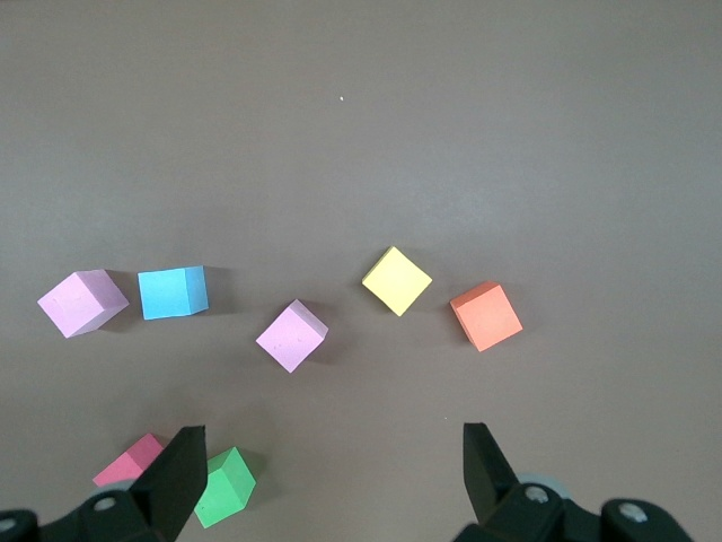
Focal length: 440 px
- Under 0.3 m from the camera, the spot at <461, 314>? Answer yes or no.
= No.
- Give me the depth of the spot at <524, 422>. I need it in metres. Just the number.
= 0.598
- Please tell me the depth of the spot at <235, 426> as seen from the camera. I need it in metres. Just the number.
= 0.608
